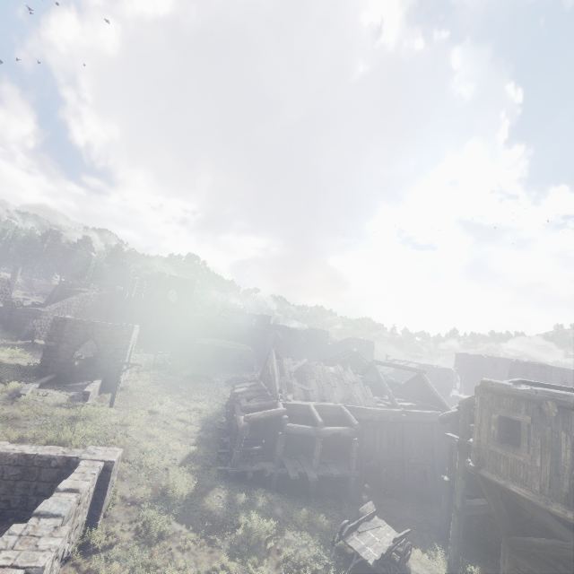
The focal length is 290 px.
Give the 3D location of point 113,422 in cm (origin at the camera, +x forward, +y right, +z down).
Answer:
(1772, -1071, 839)

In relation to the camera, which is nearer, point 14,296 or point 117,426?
point 117,426

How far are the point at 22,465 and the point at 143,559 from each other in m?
5.48

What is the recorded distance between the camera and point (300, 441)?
1875 cm

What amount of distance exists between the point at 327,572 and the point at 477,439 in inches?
304

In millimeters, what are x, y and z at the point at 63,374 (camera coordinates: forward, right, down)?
(23531, -18347, 7170)

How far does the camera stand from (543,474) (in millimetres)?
8508

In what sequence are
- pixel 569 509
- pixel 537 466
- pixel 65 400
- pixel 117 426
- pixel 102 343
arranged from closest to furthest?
pixel 569 509 → pixel 537 466 → pixel 117 426 → pixel 65 400 → pixel 102 343

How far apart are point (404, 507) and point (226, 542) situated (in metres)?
12.3

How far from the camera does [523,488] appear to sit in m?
8.80

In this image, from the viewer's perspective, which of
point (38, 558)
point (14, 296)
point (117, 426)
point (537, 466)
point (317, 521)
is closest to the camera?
point (38, 558)

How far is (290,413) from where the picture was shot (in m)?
18.9

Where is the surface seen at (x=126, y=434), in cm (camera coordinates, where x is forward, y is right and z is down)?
(1644, -922, 845)

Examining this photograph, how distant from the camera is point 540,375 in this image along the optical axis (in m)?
34.2

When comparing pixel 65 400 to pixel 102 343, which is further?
pixel 102 343

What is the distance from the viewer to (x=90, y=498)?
32.8 feet

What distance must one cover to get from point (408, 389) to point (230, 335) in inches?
1205

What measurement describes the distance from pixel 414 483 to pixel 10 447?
22.5 meters

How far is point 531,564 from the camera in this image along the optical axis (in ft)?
32.3

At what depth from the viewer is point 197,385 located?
3164 centimetres

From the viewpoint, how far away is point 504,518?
10.3 m

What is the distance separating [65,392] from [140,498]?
508 inches

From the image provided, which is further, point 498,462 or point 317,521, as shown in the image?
point 317,521
